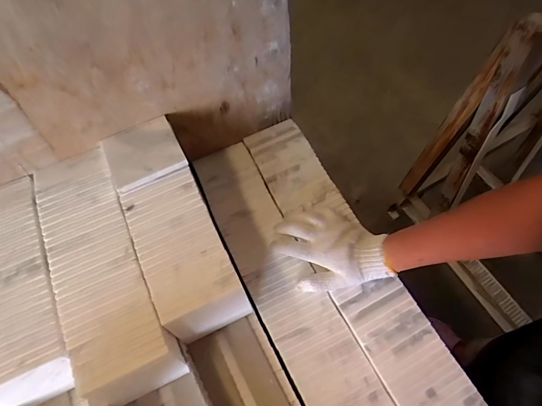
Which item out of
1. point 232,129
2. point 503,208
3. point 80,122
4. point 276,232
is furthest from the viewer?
point 232,129

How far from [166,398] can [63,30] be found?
0.46 meters

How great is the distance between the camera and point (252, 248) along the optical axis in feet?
1.78

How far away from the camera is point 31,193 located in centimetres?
47.1

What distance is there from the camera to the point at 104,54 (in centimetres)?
41.9

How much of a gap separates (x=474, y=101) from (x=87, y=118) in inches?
33.30

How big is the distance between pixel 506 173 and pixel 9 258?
4.596 ft

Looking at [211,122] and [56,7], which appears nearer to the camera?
[56,7]

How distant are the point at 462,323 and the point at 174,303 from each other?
111.4cm

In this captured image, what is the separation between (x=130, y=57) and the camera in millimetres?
435

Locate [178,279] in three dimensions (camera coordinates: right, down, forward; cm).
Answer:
(-11.2, 9.2, 41.7)

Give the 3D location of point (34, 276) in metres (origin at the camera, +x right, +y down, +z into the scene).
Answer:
(-0.288, 0.090, 0.420)

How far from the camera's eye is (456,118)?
92.7 centimetres

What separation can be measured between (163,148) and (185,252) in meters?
0.15

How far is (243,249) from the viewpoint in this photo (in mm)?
541

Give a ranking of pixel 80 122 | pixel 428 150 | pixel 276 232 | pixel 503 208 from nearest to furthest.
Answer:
pixel 503 208 → pixel 80 122 → pixel 276 232 → pixel 428 150

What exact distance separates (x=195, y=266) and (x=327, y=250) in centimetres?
18.5

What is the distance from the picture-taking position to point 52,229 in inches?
17.52

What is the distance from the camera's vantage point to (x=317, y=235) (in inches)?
19.65

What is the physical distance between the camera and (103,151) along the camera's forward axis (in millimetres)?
495

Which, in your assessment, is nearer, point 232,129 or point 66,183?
point 66,183

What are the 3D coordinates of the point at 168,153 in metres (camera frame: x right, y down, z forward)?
(-0.143, -0.069, 0.480)

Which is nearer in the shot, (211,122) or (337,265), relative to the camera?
(337,265)
